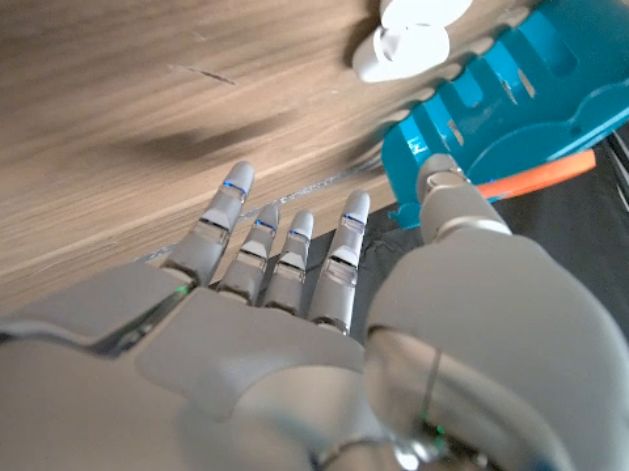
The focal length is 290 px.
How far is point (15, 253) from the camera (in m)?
0.216
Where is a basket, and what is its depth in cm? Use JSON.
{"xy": [547, 92], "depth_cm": 20.7}
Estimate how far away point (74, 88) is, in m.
0.129
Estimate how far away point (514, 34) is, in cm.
22.5
